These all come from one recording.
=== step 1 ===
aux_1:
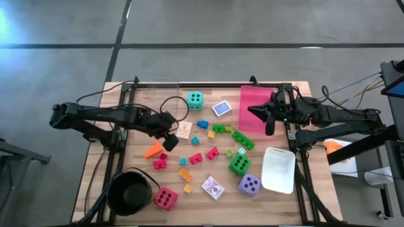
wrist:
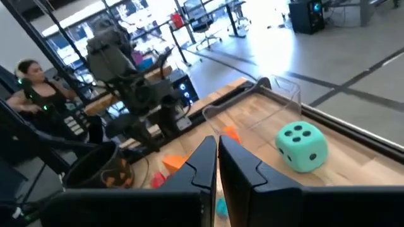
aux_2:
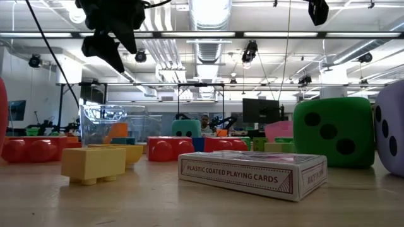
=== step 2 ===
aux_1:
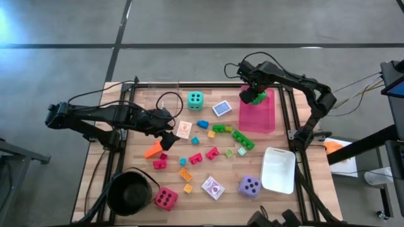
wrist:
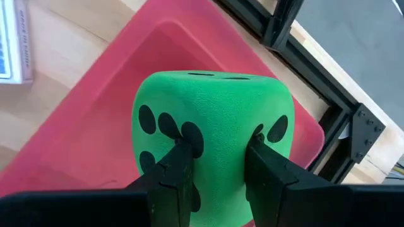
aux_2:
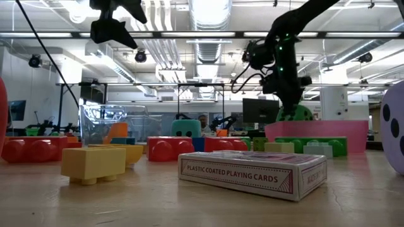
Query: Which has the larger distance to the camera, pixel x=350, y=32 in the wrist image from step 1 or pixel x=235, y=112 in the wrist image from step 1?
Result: pixel x=350, y=32 in the wrist image from step 1
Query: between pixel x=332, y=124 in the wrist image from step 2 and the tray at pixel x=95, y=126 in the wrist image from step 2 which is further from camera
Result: pixel x=332, y=124 in the wrist image from step 2
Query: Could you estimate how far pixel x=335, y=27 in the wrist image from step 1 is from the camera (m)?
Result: about 3.10 m
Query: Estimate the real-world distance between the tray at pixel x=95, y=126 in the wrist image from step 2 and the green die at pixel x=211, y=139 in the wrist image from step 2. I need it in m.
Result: about 0.15 m
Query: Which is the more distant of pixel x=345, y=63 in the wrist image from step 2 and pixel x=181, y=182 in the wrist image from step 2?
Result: pixel x=345, y=63 in the wrist image from step 2
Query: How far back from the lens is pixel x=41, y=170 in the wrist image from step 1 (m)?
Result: about 3.11 m
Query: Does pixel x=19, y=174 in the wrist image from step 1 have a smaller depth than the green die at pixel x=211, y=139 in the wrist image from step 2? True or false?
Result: false
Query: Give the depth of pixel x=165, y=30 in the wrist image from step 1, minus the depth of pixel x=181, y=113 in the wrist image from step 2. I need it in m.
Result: 4.36 m
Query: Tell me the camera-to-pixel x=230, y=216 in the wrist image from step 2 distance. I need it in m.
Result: about 0.09 m
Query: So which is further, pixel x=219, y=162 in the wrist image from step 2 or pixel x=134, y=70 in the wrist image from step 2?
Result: pixel x=134, y=70 in the wrist image from step 2
